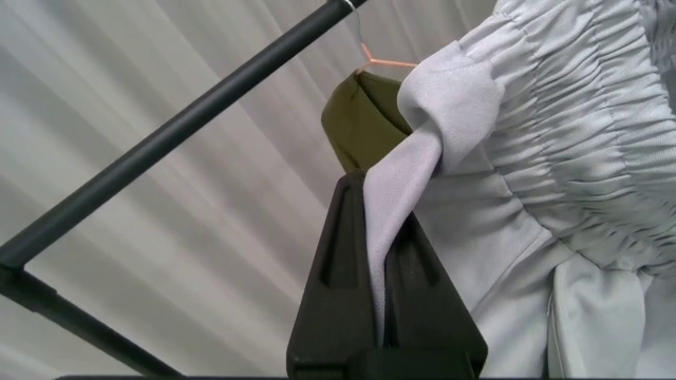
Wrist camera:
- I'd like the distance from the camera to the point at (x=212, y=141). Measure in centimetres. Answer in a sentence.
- The range from the camera to the point at (x=212, y=141) is 90.2 centimetres.
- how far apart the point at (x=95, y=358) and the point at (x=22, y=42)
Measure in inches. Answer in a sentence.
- The actual distance between the point at (x=95, y=358) and the point at (x=22, y=42) is close to 30.6 inches.
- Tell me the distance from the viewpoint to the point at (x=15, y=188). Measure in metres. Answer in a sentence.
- The distance between the lens and the point at (x=15, y=188) is 0.690 metres.
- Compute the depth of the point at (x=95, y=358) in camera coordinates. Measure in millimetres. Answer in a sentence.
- Relative to the camera, the point at (x=95, y=358) sits at a depth of 896 millimetres.
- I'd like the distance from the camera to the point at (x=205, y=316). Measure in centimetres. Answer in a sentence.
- The camera sees the point at (x=205, y=316) at a depth of 104.2 centimetres.
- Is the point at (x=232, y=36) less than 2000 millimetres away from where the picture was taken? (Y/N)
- Y
